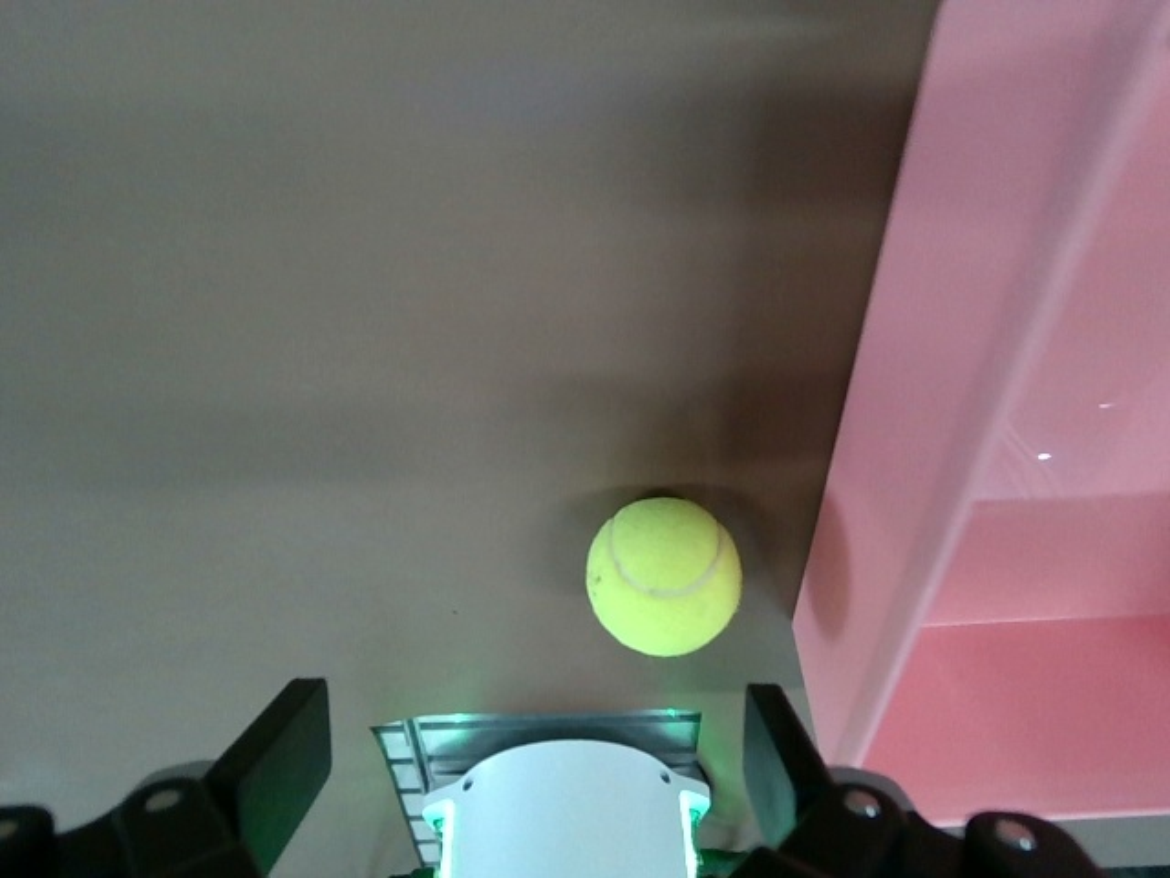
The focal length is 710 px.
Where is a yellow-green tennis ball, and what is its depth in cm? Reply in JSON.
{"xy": [664, 577], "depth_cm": 26.9}
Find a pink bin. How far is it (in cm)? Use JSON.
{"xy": [984, 604], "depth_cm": 36.4}
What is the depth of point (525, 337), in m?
0.26
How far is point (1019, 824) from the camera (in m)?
0.10
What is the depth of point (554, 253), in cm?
24.6
